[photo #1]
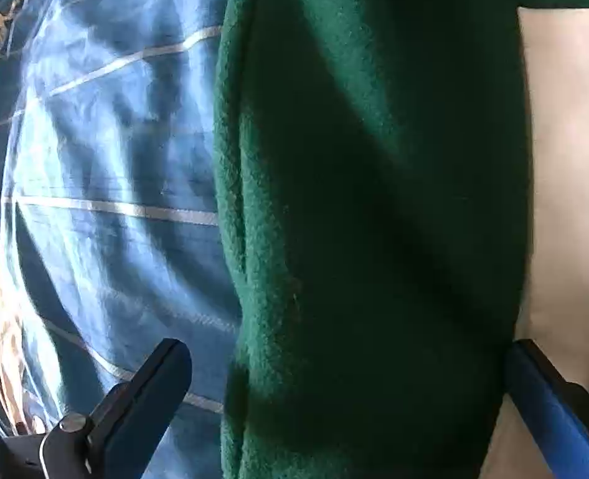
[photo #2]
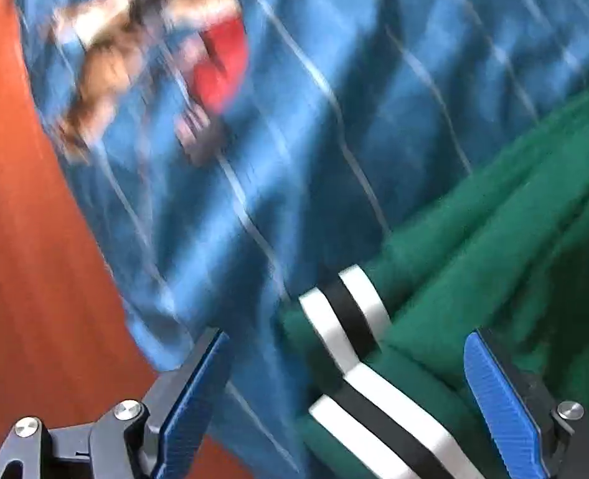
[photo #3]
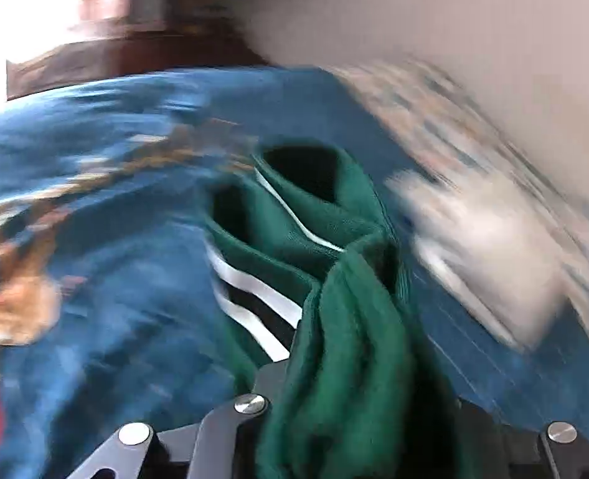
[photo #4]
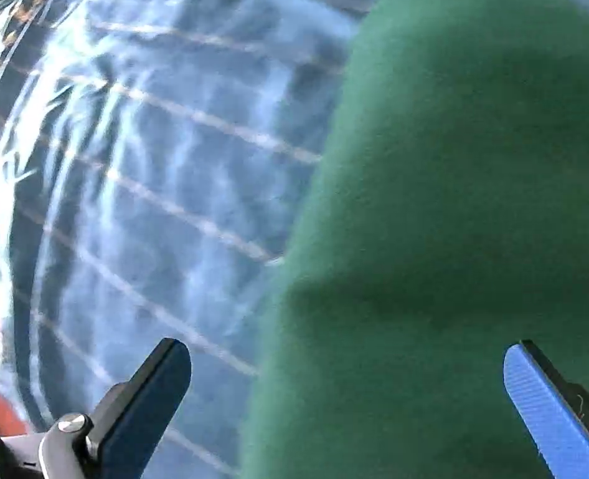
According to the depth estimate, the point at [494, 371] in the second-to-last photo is 44.8 cm from the camera.
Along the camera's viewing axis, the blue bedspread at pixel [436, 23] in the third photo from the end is 19.3 cm out.
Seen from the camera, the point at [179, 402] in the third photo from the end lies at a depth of 8.0 cm.
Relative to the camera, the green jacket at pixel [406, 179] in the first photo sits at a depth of 9.2 cm.
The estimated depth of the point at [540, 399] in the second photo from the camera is 6.8 cm.
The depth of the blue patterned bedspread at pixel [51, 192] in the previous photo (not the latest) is 38.6 cm.
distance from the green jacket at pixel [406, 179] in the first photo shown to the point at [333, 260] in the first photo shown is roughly 2.7 cm
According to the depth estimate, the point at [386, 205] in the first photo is 9.5 cm from the camera.
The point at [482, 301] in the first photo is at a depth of 9.3 cm.
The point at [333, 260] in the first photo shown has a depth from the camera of 9.4 cm.
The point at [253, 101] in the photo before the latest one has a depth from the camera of 59.7 cm.
